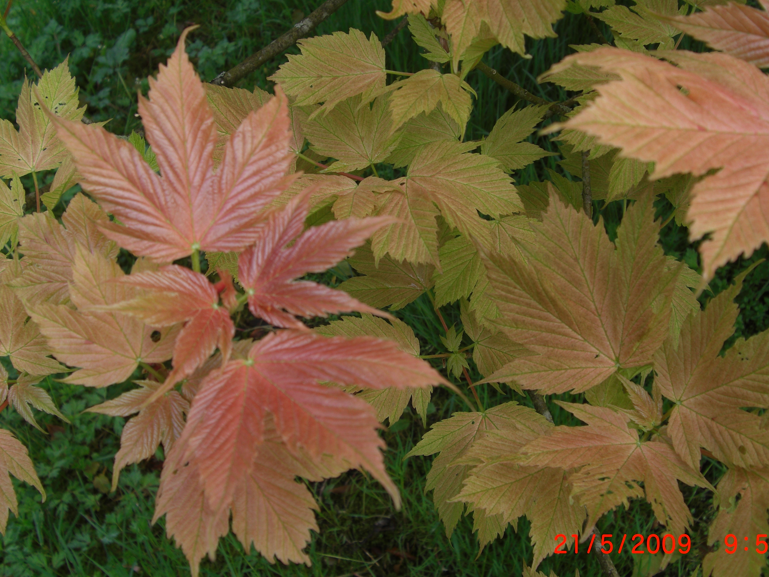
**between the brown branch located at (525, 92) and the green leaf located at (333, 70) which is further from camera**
brown branch

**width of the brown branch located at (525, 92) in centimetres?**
0.7

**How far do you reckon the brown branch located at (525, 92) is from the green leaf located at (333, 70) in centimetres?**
16.9

